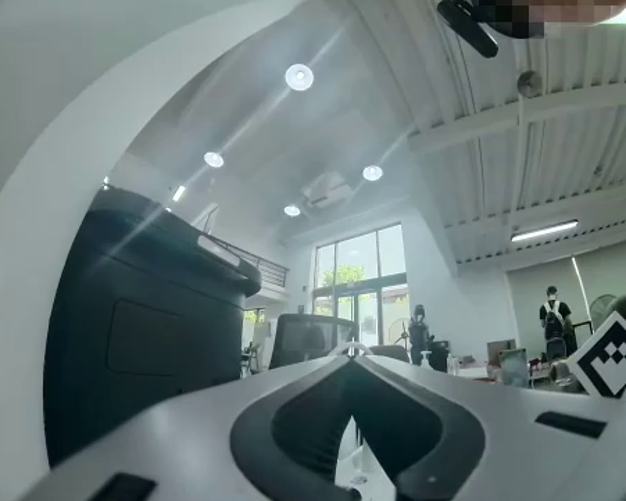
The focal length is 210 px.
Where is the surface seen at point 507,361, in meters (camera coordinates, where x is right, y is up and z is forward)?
(3.419, -2.085, 2.495)

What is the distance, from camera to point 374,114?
1378 mm

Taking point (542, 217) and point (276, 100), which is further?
point (276, 100)

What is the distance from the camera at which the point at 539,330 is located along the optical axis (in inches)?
103.94

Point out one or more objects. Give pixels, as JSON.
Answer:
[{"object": "dark cabinet", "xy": [145, 342]}]

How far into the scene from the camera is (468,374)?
1525mm

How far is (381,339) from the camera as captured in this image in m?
5.094

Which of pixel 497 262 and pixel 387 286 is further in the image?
pixel 387 286

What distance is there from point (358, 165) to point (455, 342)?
466.3cm

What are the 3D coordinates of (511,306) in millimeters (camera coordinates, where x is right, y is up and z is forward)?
(4201, -1234, 3164)

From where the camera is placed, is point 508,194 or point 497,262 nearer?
point 508,194

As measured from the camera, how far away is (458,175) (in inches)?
77.44

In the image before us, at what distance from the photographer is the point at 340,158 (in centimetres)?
461.3

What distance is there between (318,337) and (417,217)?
5.205m

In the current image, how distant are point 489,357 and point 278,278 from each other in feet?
21.123

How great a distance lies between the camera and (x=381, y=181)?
16.383 ft

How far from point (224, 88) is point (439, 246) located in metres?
5.146

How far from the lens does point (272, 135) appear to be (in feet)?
14.504
